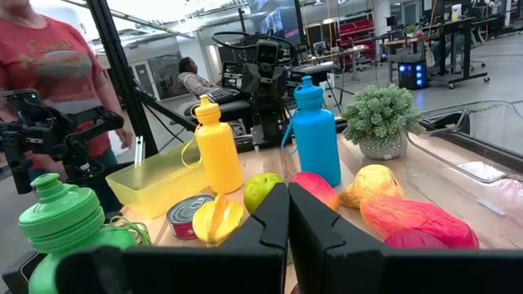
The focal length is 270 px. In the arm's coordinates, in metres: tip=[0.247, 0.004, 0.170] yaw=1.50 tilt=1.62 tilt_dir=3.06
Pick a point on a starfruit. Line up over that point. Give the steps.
Starfruit: pixel (216, 219)
Going straight down, the gripper lands: below the picture
Offset right in the picture ≈ -0.103 m
Offset up in the picture ≈ 0.226 m
Picture right, in the arm's axes = (cos(yaw), sin(yaw)) = (cos(1.50), sin(1.50)) = (0.071, 0.997)
Picture up, in the arm's axes = (-sin(yaw), cos(yaw)) = (-0.997, 0.071)
Move = offset right × picture right + offset up × picture up = -0.103 × (0.071, 0.997) + 0.226 × (-0.997, 0.071) = (-0.233, -0.087) m
Goal = tip + move = (0.247, 0.004) + (-0.233, -0.087) = (0.014, -0.083) m
Length of the move = √((-0.233)² + (-0.087)²) = 0.249 m
Lined up before the move (within 0.02 m)? 0.249 ≥ 0.02, so no
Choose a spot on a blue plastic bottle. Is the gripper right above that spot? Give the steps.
Blue plastic bottle: pixel (313, 125)
Going straight down, the gripper lands: below the picture
Offset right in the picture ≈ 0.064 m
Offset up in the picture ≈ 0.330 m
Picture right, in the arm's axes = (cos(yaw), sin(yaw)) = (cos(1.50), sin(1.50)) = (0.071, 0.997)
Picture up, in the arm's axes = (-sin(yaw), cos(yaw)) = (-0.997, 0.071)
Move = offset right × picture right + offset up × picture up = 0.064 × (0.071, 0.997) + 0.330 × (-0.997, 0.071) = (-0.324, 0.087) m
Goal = tip + move = (0.247, 0.004) + (-0.324, 0.087) = (-0.077, 0.091) m
Length of the move = √((-0.324)² + 0.087²) = 0.335 m
Lined up (within 0.02 m)? 0.335 ≥ 0.02, so no
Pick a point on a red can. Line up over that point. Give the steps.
Red can: pixel (181, 213)
Going straight down, the gripper lands: below the picture
Offset right in the picture ≈ -0.181 m
Offset up in the picture ≈ 0.292 m
Picture right, in the arm's axes = (cos(yaw), sin(yaw)) = (cos(1.50), sin(1.50)) = (0.071, 0.997)
Picture up, in the arm's axes = (-sin(yaw), cos(yaw)) = (-0.997, 0.071)
Move = offset right × picture right + offset up × picture up = -0.181 × (0.071, 0.997) + 0.292 × (-0.997, 0.071) = (-0.304, -0.160) m
Goal = tip + move = (0.247, 0.004) + (-0.304, -0.160) = (-0.057, -0.156) m
Length of the move = √((-0.304)² + (-0.160)²) = 0.344 m
Lined up before the move (within 0.02 m)? 0.344 ≥ 0.02, so no
